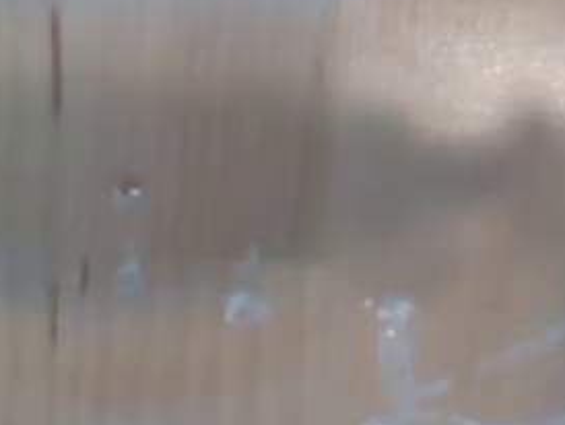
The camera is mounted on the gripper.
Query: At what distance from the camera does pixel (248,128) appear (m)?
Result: 0.200
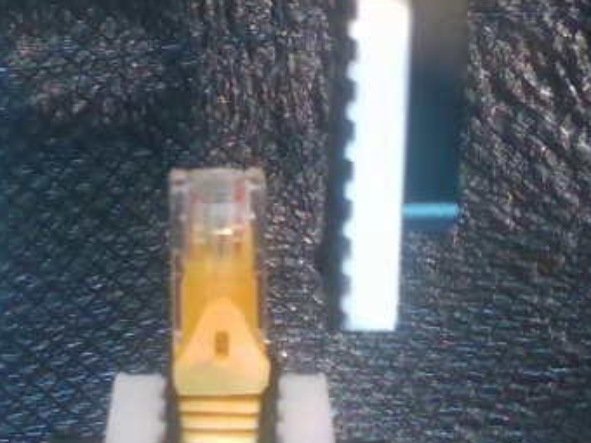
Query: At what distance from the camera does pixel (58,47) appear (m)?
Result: 0.450
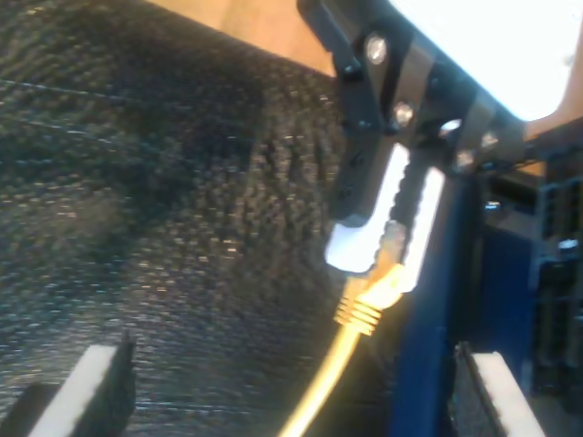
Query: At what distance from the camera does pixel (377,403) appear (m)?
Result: 0.588
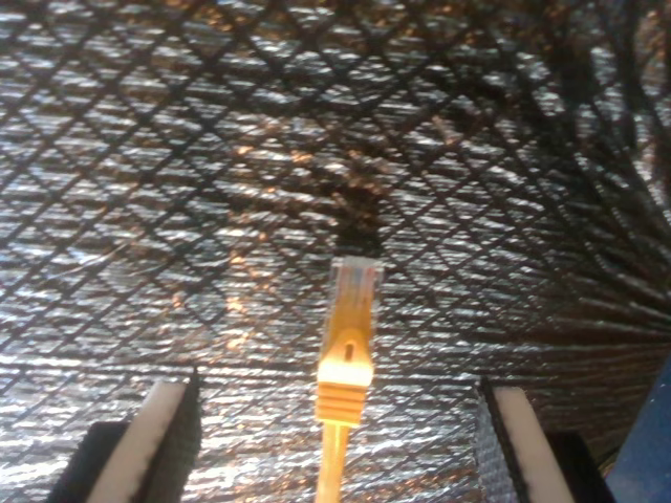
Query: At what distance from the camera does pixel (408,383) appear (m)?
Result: 0.168
